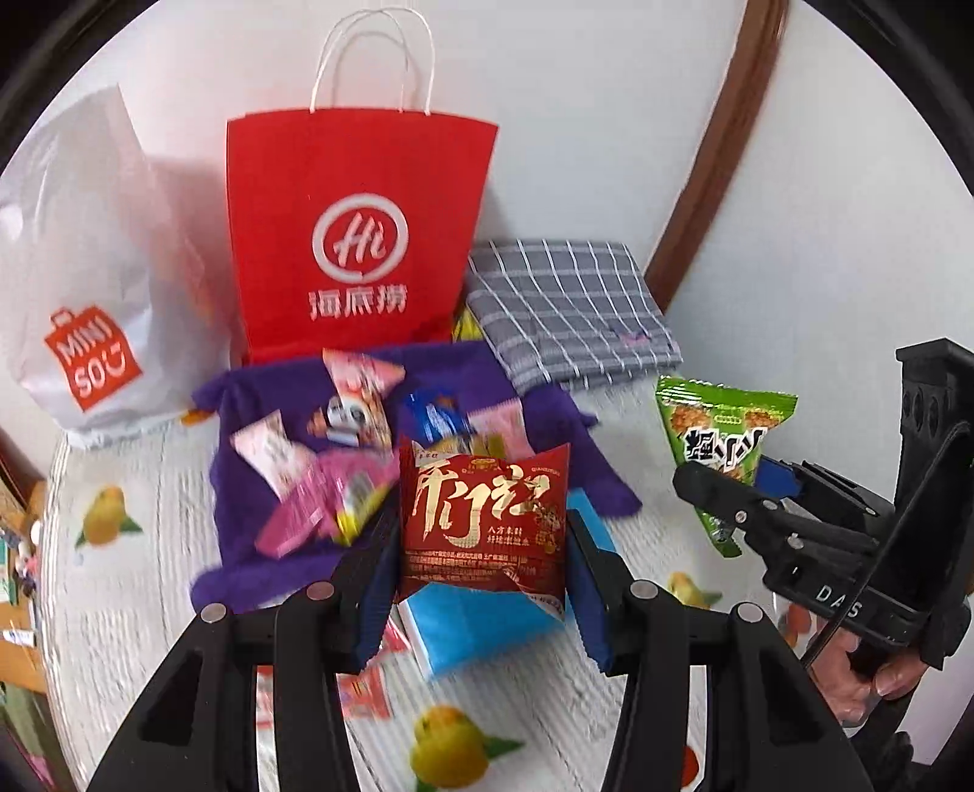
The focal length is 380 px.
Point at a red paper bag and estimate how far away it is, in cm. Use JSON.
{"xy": [358, 244], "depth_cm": 28.8}
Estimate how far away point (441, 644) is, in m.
0.187
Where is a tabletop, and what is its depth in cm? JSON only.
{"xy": [547, 701], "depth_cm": 21.6}
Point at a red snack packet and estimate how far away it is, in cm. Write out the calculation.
Location: (484, 518)
Endpoints: (402, 526), (563, 529)
Size in the image = sqrt((563 - 402)^2 + (529 - 526)^2) = 161 px
Real size: about 4.7 cm
Distance from the camera = focal length * real size / size in the image = 380 * 4.7 / 161 = 11.1 cm
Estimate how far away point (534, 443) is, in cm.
37.8
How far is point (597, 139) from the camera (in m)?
0.402
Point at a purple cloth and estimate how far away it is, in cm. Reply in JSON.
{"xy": [256, 487], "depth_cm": 26.5}
